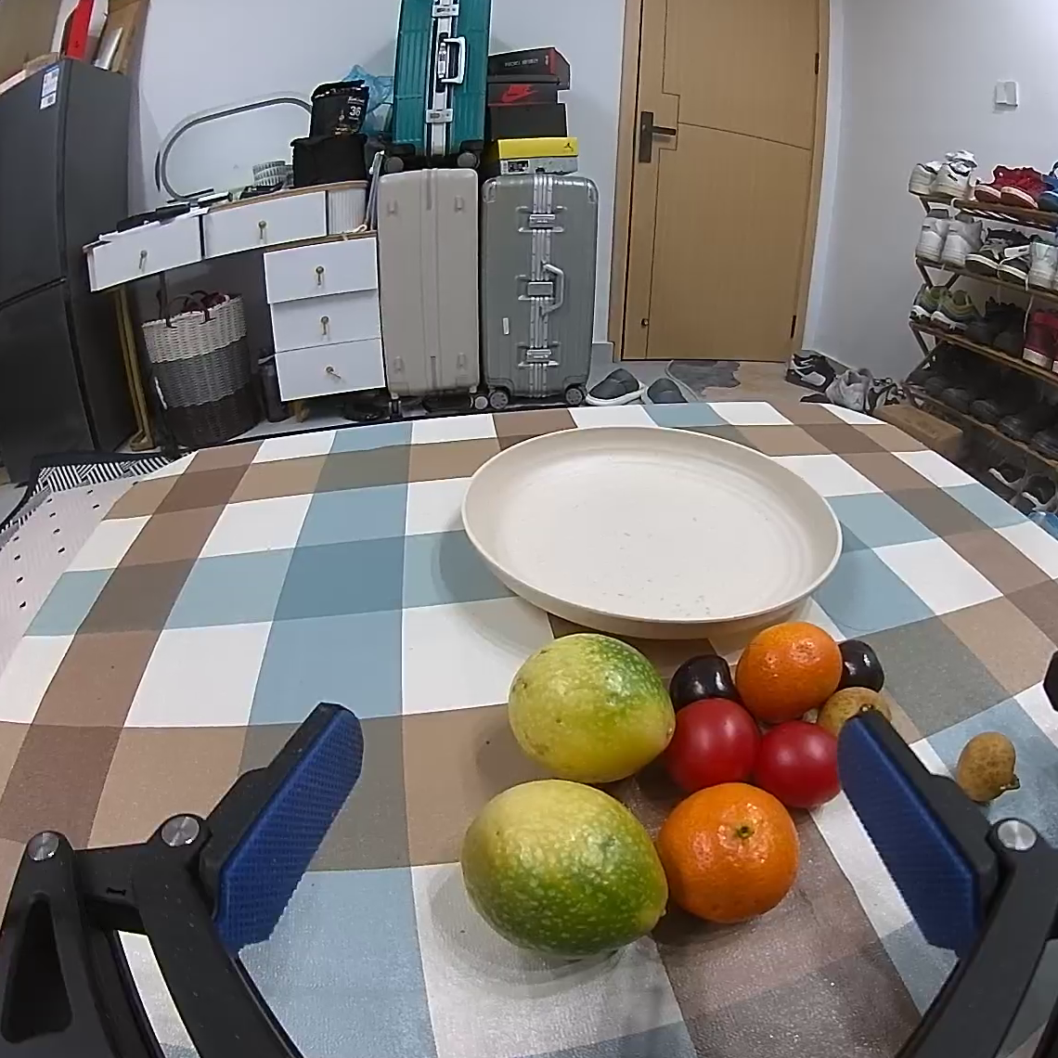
[request] Looking from the camera, where would a wedge on the big yellow-green fruit located at (591, 710) stop it from drifting sideways into the red tomato located at (797, 752), left or right?
[reply] Right
[request] Would shoving the big orange located at (730, 848) leftward bring it closer to the middle of the picture?
[reply] Yes
[request] Which sits closer to the frame's right border: the red tomato located at (797, 752) or the big yellow-green fruit located at (591, 710)?
[reply] The red tomato
